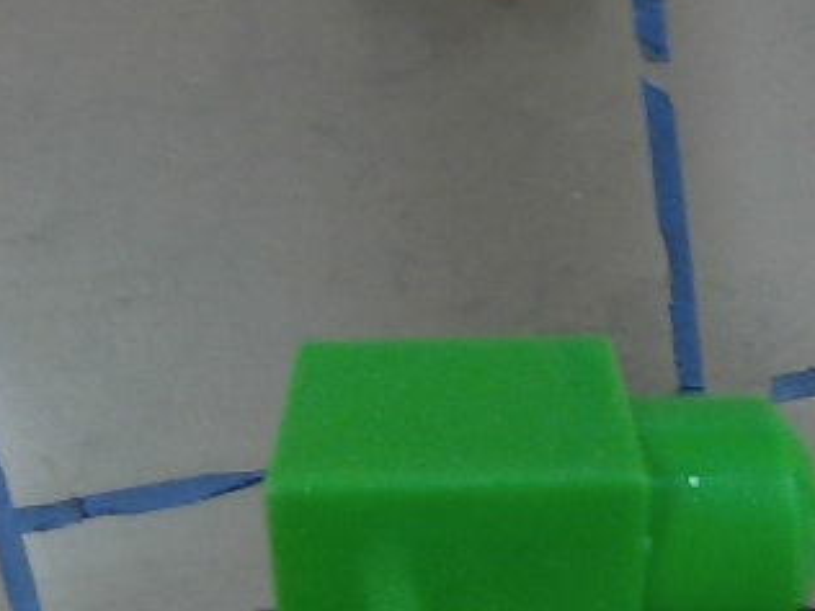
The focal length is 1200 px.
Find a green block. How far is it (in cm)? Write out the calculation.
Position in the image: (535, 576)
Opposite edges: (279, 599), (803, 599)
Span in the image = 803 - 279 = 524 px
Actual span ≈ 5.5 cm
Depth = focal length · actual span / span in the image = 1200 · 5.5 / 524 = 12.6 cm
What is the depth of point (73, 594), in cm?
41.3
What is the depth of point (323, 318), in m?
0.40
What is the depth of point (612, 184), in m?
0.39
